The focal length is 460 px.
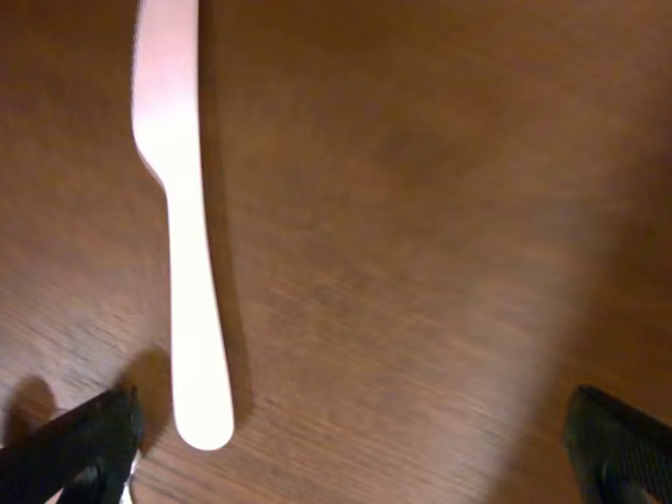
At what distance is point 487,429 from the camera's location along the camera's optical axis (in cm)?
15.2

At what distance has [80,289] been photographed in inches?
6.53

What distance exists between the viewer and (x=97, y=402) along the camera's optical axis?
3.39 inches

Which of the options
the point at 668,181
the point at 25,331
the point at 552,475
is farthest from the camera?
the point at 25,331

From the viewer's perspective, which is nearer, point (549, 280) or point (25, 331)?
point (549, 280)

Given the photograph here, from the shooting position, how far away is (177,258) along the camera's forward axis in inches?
6.15

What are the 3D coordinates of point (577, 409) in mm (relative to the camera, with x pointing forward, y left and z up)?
(89, -49, -32)

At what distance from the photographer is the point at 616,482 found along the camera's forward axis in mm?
80

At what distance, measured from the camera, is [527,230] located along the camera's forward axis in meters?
0.14

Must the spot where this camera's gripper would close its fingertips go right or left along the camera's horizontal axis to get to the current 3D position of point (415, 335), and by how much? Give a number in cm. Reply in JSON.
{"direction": "right", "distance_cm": 2.3}

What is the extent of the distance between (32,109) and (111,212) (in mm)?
42

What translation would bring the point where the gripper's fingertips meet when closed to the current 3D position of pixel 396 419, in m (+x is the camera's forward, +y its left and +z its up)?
(0.062, -0.018, -0.024)

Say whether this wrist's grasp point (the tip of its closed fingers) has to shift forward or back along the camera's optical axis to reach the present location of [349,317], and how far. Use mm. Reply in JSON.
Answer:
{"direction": "forward", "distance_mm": 57}

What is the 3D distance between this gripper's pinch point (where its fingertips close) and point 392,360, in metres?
0.06

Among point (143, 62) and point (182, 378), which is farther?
point (182, 378)

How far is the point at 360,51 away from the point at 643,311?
0.12 meters

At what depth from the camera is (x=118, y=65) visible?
0.15 metres

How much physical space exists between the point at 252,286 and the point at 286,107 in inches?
2.34

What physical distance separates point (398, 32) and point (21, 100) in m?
0.13

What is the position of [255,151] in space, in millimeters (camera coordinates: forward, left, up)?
(145, 25, 32)

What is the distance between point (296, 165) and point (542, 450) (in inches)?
4.96

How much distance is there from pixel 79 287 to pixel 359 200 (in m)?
0.11

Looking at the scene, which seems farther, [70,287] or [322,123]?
[70,287]

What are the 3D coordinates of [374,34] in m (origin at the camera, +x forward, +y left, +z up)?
(0.132, -0.011, 0.064)

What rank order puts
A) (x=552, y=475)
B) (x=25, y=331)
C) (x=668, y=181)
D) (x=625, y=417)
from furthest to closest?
(x=25, y=331) → (x=552, y=475) → (x=668, y=181) → (x=625, y=417)

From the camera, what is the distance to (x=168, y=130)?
5.81 inches

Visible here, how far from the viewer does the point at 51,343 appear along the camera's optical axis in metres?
0.17
